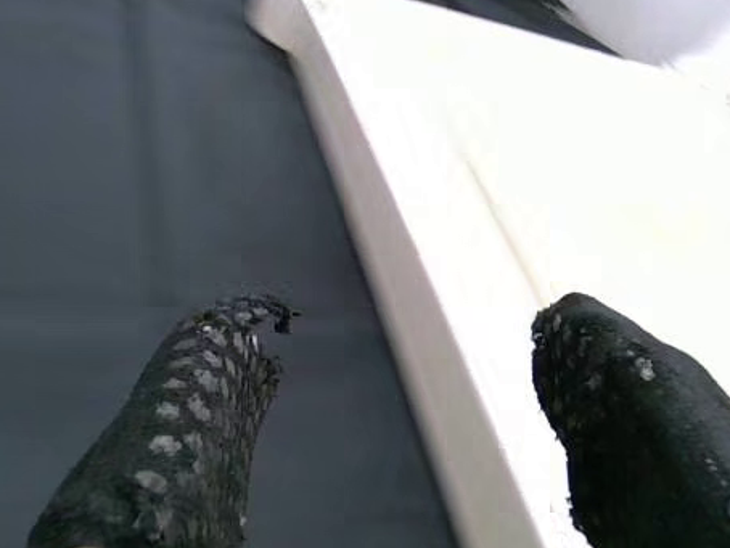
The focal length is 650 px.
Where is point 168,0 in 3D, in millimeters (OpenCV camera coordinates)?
(-104, -145, 340)

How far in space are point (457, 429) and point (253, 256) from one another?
0.099 meters

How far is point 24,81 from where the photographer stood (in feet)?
0.850

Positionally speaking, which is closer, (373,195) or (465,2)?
(373,195)

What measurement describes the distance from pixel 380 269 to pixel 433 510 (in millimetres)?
91

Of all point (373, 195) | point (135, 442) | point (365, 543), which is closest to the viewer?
point (135, 442)

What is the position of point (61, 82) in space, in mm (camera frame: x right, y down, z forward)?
(-127, -80, 267)

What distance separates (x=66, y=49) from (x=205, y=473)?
0.274 m

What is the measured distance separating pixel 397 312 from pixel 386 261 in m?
0.022

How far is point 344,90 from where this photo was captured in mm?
287

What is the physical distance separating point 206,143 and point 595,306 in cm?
22.0

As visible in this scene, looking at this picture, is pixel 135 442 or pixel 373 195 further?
pixel 373 195

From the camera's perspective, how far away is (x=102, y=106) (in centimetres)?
26.7

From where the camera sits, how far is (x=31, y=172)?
0.229 meters

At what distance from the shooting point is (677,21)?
1.702 feet

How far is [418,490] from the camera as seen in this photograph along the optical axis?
0.205m

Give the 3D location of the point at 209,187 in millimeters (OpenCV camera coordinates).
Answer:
(-63, -35, 261)

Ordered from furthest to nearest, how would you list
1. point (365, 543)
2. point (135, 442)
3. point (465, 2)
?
point (465, 2)
point (365, 543)
point (135, 442)

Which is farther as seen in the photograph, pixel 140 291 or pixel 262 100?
pixel 262 100

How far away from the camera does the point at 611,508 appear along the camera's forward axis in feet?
0.245

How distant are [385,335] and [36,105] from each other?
16.5 centimetres

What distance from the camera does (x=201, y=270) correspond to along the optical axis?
0.232 m

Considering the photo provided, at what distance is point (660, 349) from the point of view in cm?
7.7
